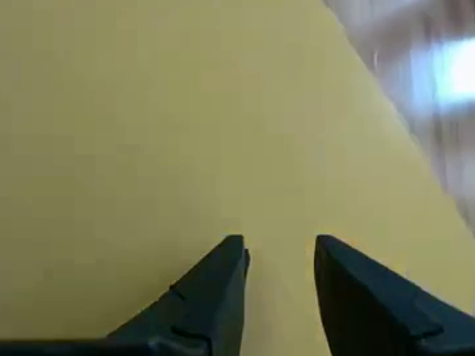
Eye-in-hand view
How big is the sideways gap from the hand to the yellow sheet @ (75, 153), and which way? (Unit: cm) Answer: Estimate: 5.3 cm left.
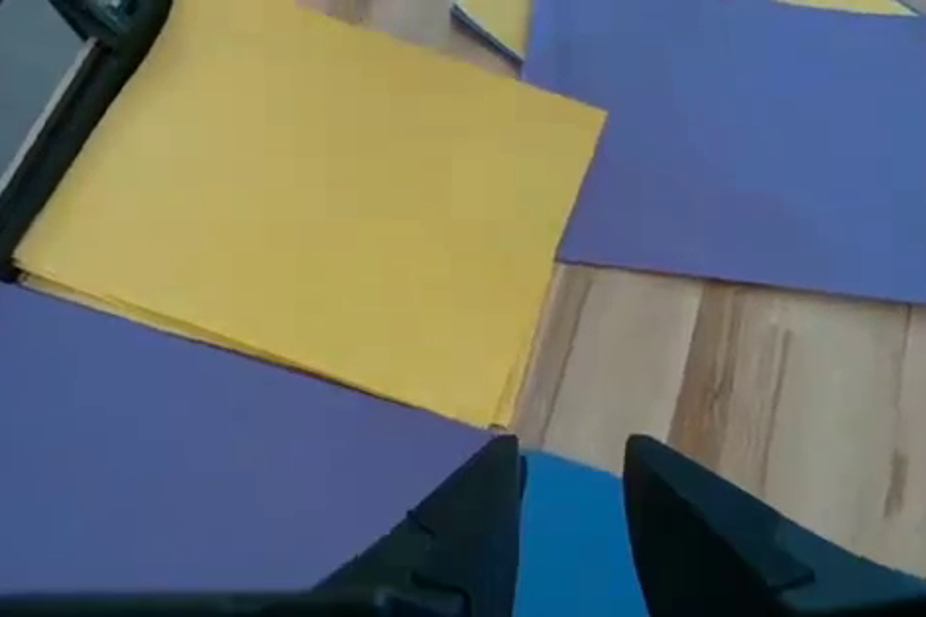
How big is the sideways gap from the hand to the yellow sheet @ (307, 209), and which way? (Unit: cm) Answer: Estimate: 14.5 cm left.
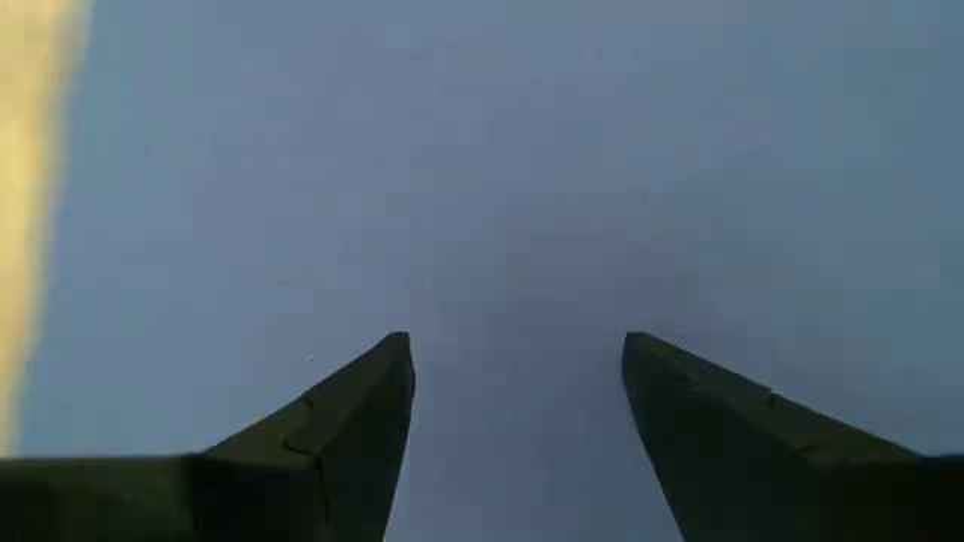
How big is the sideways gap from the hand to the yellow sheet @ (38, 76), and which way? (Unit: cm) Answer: Estimate: 16.5 cm left.
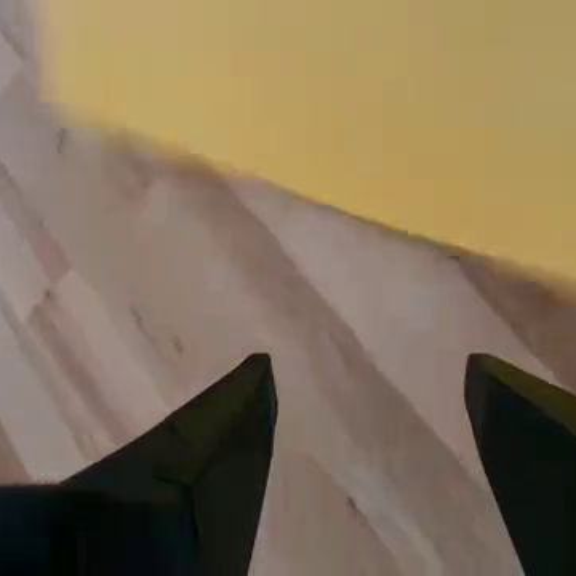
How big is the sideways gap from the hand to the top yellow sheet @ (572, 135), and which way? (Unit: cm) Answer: Estimate: 7.4 cm right.
